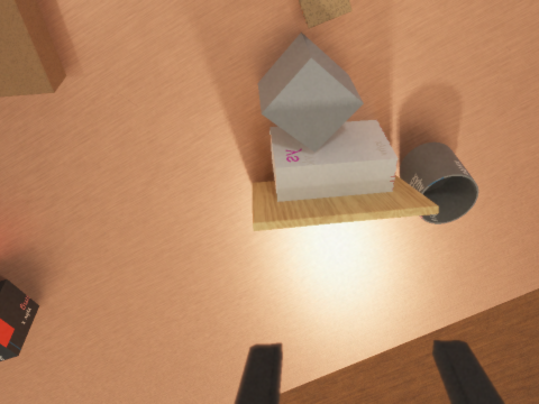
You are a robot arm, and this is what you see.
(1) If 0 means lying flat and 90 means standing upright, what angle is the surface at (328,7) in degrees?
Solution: 0
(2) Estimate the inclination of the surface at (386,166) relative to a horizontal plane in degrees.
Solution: 0
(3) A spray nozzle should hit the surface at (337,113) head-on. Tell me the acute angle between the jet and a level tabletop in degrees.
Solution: 90
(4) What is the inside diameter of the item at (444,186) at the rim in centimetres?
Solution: 5.4
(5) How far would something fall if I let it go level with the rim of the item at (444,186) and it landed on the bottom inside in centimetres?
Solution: 4.8
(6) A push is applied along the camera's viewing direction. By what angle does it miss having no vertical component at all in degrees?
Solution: 51
